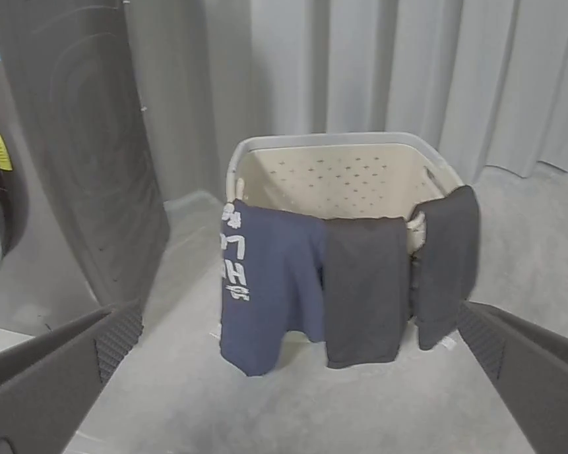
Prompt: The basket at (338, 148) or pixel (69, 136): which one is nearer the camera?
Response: pixel (69, 136)

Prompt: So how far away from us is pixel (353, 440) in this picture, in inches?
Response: 22.5in

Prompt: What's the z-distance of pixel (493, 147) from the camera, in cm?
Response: 109.9cm

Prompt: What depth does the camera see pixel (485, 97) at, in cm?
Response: 89.0cm

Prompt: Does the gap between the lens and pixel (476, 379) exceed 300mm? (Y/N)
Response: Y

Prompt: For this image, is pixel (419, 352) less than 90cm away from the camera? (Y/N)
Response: Y

